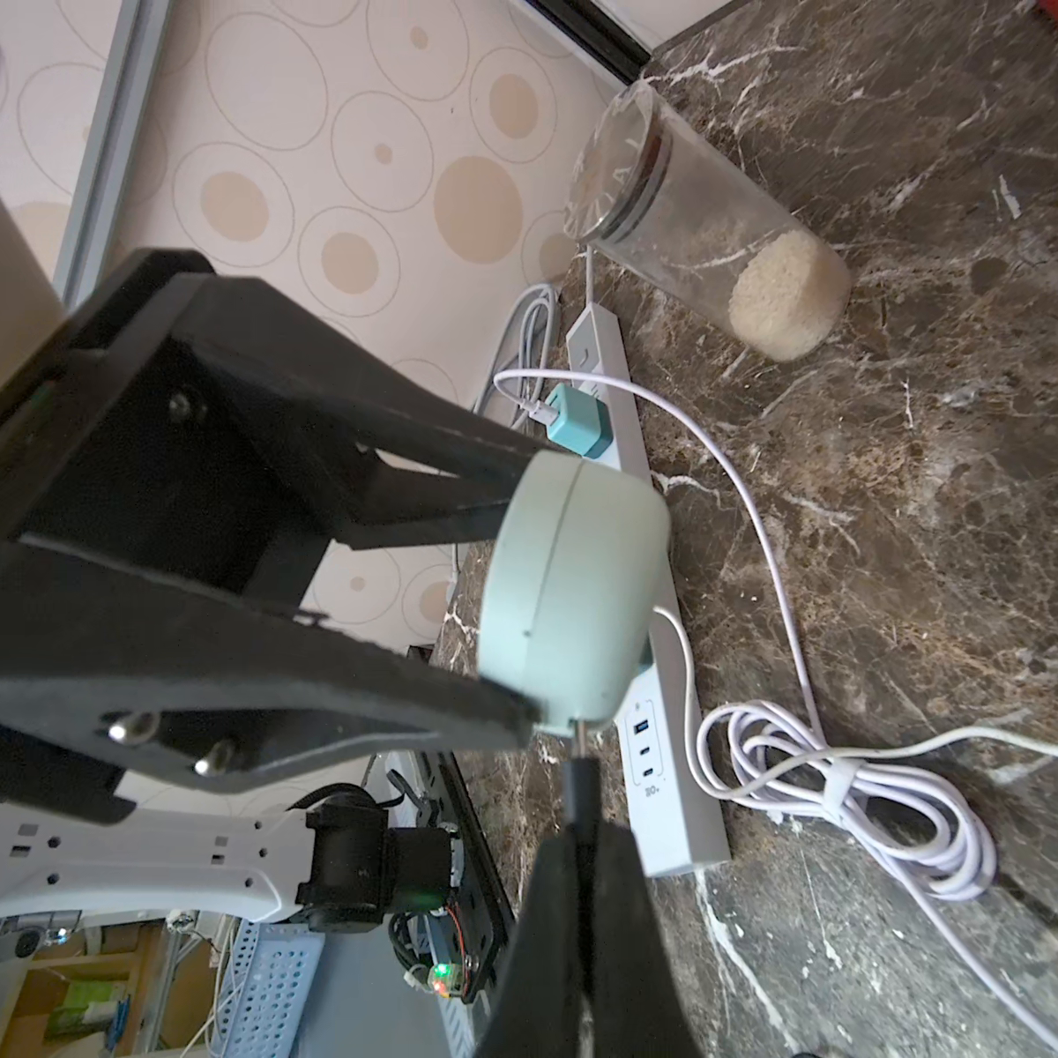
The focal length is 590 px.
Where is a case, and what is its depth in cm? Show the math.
Location: (572, 584)
Opposite edges: (488, 570), (647, 620)
Size in the image = √((647 - 488)² + (620 - 570)²) = 167 px
Physical size ≈ 2.5 cm
Distance from the camera = focal length · physical size / size in the image = 590 · 2.5 / 167 = 8.8 cm
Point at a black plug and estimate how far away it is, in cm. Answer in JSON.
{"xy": [580, 778], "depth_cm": 9.5}
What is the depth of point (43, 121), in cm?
50.8
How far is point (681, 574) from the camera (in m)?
0.40
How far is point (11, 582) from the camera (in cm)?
8.3
